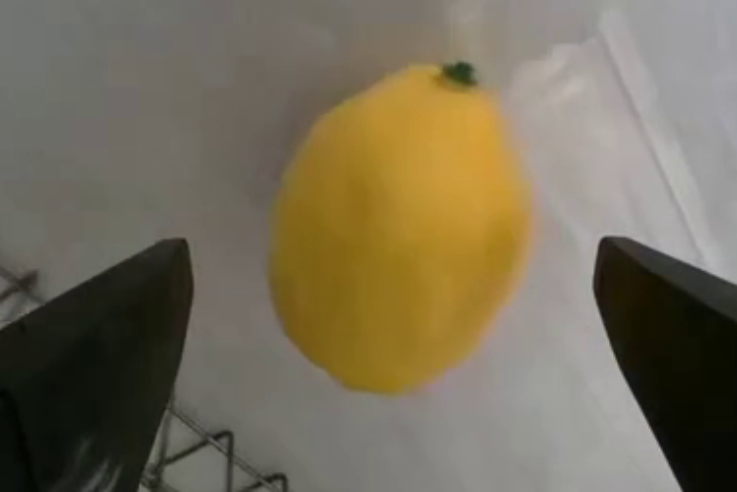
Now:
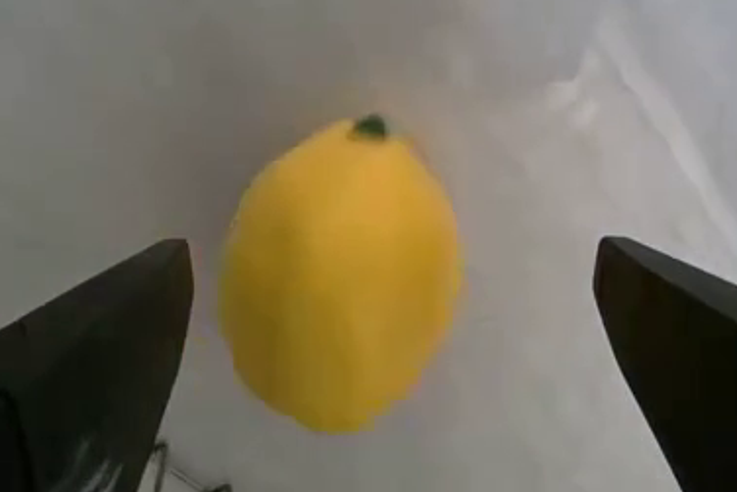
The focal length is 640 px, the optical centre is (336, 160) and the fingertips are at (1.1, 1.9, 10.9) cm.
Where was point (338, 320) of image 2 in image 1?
[418, 285]
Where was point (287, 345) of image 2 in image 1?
[359, 306]
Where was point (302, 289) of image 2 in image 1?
[377, 247]
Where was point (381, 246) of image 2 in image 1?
[468, 205]
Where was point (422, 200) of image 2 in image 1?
[509, 158]
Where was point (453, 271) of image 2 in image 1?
[527, 239]
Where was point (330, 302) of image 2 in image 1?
[407, 265]
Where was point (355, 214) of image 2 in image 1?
[443, 167]
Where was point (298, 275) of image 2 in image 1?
[373, 232]
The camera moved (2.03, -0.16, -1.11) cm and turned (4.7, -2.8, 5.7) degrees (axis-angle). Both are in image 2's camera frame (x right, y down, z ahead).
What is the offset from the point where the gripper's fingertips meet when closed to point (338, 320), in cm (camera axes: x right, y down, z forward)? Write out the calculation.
Same point in image 1: (418, 285)
Lens distortion: small
Without the rotation = (418, 285) rotated by (-4.7, 2.8, -5.7) degrees = (467, 331)
Disparity in x = 467 − 338 = 129 px
Pixels from centre = 467 − 336 = 131 px
Depth = (focal length × move right − pixels from centre × move ahead) / disparity = (640 × 2.03 − 131 × (-1.11)) / 129 = (1299.2 − (-145.41)) / 129 = 1444.61 / 129 = 11.2 cm
Right of the camera = (x − centre x) × depth / focal length = (338 − 336) × 11.2 / 640 = 0.0 cm
Down from the camera = (y − centre y) × depth / focal length = (320 − 160) × 11.2 / 640 = 2.8 cm
From the fingertips = (right, down, depth) − fingertips = (0.0, 2.8, 11.2) − (1.1, 1.9, 10.9) = (-1.1, 0.9, 0.3) cm
Between the fingers? yes
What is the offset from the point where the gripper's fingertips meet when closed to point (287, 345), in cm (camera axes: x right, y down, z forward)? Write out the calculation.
Same point in image 1: (359, 306)
Lens distortion: small
Without the rotation = (359, 306) rotated by (-4.7, 2.8, -5.7) degrees = (409, 358)
Disparity in x = 409 − 287 = 122 px
Pixels from centre = 409 − 336 = 73 px
Depth = (focal length × move right − pixels from centre × move ahead) / disparity = (640 × 2.03 − 73 × (-1.11)) / 122 = (1299.2 − (-81.03)) / 122 = 1380.23 / 122 = 11.3 cm
Right of the camera = (x − centre x) × depth / focal length = (287 − 336) × 11.3 / 640 = -0.9 cm
Down from the camera = (y − centre y) × depth / focal length = (345 − 160) × 11.3 / 640 = 3.3 cm
From the fingertips = (right, down, depth) − fingertips = (-0.9, 3.3, 11.3) − (1.1, 1.9, 10.9) = (-2.0, 1.4, 0.4) cm
Between the fingers? maybe
